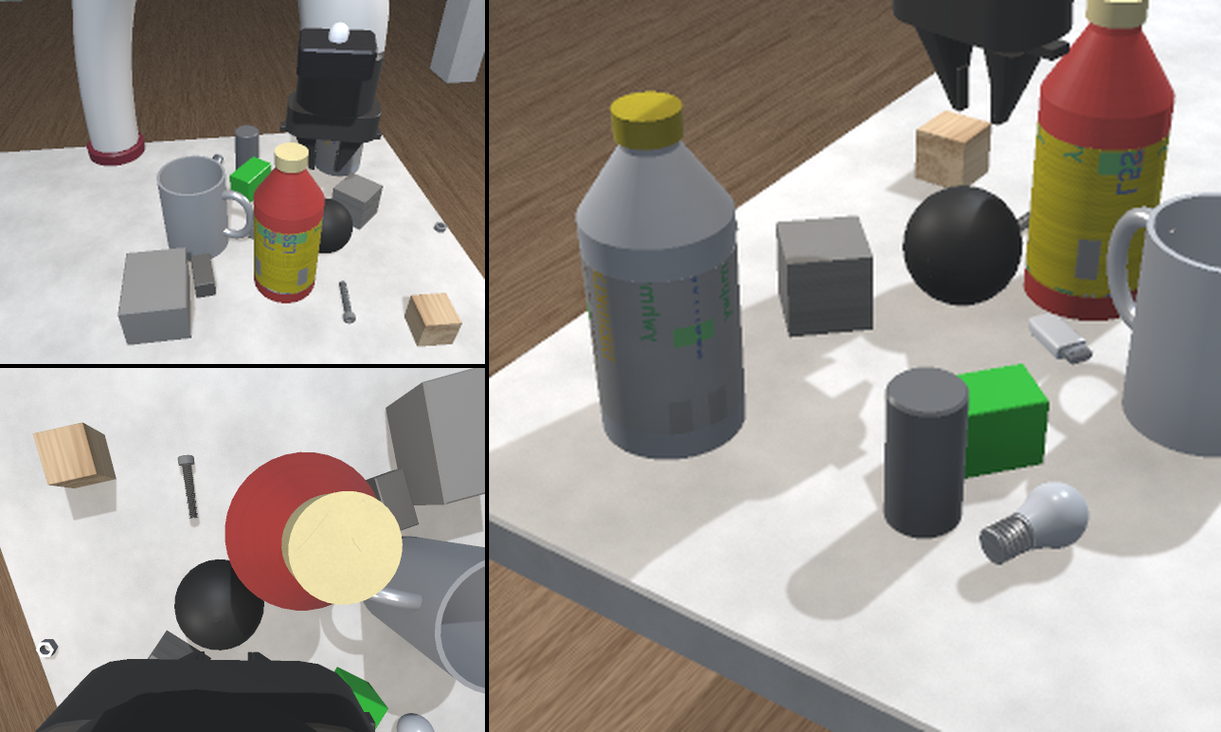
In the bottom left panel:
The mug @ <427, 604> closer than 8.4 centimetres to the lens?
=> No
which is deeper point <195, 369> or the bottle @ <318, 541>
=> Point <195, 369>
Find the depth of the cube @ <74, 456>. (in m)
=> 0.21 metres
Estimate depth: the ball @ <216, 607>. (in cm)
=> 19 centimetres
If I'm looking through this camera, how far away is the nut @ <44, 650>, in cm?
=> 26 centimetres
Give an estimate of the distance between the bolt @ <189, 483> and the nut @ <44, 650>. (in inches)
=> 7 inches
